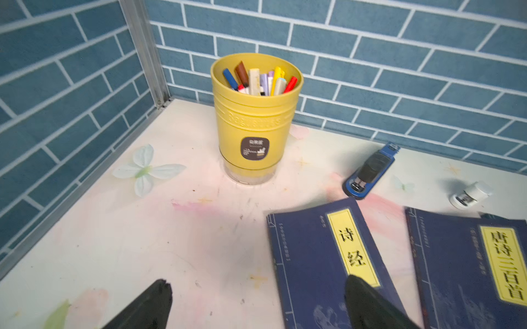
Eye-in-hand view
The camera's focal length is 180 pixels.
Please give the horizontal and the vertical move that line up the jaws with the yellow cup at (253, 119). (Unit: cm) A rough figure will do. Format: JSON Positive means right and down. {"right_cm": -1, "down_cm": -5}
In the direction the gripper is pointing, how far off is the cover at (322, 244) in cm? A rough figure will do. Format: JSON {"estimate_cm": 12}
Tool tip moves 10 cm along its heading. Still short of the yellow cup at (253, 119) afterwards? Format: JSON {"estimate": true}
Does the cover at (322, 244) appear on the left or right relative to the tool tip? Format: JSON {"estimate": "right"}
